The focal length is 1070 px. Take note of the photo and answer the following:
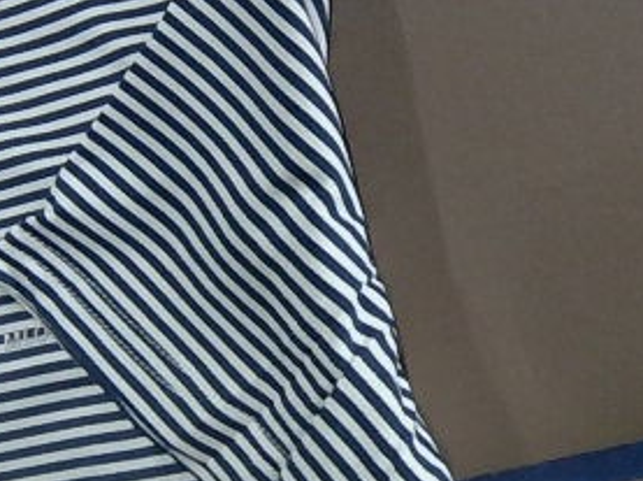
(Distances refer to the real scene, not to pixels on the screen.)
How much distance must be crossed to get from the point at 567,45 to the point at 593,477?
0.118 m

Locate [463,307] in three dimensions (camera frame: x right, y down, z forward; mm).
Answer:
(40, 19, 300)

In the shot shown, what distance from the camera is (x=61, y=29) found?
35.8cm

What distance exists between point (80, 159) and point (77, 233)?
0.023m

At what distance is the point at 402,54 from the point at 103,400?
0.460 feet

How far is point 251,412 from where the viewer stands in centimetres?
31.9

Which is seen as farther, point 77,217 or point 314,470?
point 77,217

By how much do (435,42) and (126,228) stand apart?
110mm

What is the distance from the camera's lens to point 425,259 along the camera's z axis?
0.306 metres

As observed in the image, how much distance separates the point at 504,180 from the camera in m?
0.297

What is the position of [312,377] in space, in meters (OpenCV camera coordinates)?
(-0.002, 0.038, 0.300)

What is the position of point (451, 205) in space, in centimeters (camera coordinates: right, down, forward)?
(3.7, -1.0, 30.3)

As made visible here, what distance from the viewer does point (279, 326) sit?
1.015 ft

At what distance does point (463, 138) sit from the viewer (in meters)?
0.303

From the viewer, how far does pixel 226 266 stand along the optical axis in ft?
1.045

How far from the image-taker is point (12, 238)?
350 mm

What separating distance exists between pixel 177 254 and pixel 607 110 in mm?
134

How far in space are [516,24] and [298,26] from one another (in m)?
0.062

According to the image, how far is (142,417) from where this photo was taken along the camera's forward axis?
0.329 metres

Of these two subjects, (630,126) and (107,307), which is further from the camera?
(107,307)

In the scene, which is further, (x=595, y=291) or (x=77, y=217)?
(x=77, y=217)
